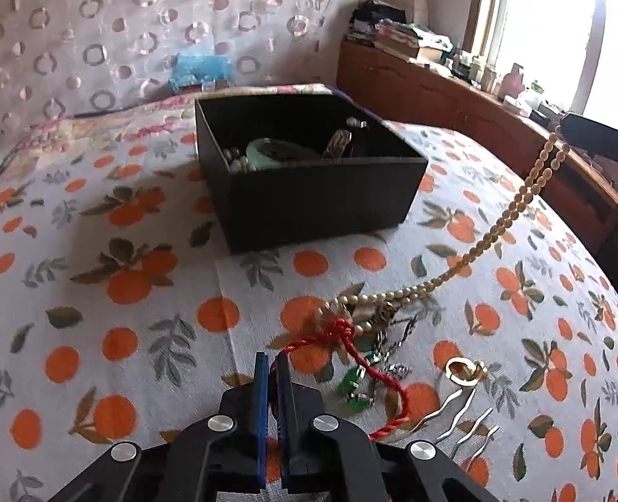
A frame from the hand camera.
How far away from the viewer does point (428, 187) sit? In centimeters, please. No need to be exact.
28 cm

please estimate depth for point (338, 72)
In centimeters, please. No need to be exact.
203 cm

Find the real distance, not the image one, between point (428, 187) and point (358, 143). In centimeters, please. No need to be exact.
9 cm

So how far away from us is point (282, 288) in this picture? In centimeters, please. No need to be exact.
17 cm

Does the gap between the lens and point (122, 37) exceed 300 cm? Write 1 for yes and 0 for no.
0

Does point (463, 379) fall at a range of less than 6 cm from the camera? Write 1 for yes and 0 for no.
0

